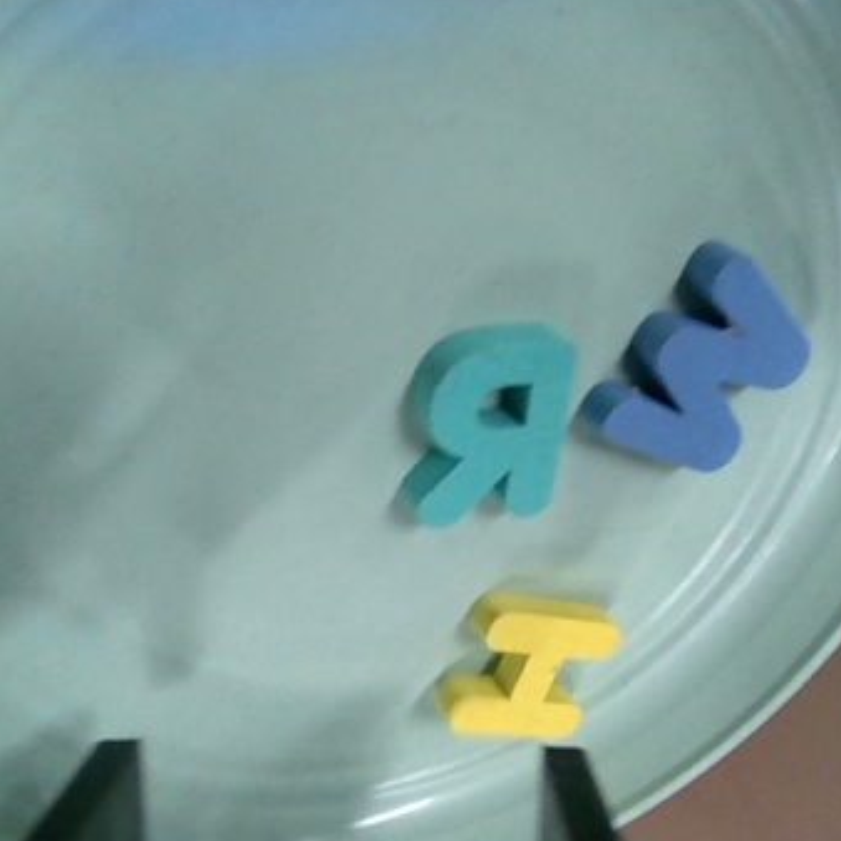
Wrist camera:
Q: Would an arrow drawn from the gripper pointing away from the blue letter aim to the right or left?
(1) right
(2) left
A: 2
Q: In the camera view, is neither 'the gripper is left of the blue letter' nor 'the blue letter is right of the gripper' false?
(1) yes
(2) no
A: 1
